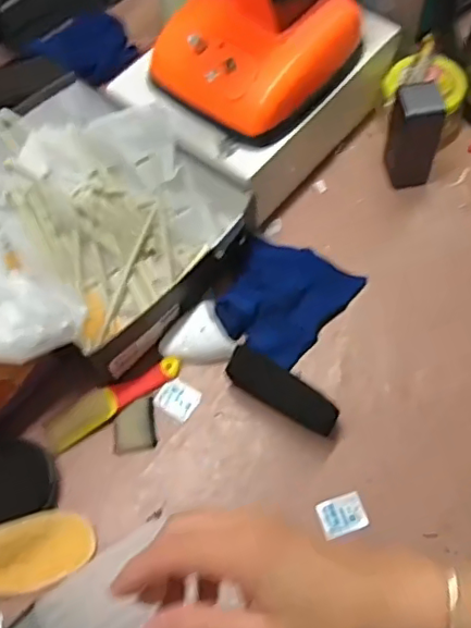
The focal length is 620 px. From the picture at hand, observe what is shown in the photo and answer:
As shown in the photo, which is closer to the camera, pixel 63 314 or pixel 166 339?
pixel 63 314

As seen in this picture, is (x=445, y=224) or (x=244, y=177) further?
(x=445, y=224)

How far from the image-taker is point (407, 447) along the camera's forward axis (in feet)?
2.115

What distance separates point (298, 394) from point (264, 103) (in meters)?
0.315

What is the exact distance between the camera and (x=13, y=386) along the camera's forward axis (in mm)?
658

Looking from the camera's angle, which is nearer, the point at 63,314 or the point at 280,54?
the point at 63,314

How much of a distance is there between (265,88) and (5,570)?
560 millimetres

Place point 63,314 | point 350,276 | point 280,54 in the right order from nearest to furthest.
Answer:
point 63,314, point 280,54, point 350,276

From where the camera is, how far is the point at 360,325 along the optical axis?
716mm

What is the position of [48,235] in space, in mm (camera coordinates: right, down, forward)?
(-220, -93, 749)

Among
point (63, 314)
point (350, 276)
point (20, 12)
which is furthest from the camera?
point (20, 12)

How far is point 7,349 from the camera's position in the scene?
580mm

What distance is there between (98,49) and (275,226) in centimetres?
41.4

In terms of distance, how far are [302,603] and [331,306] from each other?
0.459 meters

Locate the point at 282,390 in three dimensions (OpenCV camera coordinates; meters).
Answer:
(0.050, 0.081, 0.662)

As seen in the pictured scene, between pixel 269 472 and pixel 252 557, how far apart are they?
0.359 m

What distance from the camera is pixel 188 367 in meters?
0.701

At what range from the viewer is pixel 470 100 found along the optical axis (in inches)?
31.63

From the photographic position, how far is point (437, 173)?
804mm

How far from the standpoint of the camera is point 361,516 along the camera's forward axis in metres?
0.621

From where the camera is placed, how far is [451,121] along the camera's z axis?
0.827m

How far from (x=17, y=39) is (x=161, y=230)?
44.3 centimetres

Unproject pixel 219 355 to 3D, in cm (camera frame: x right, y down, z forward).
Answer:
(-1.8, 4.6, 69.4)
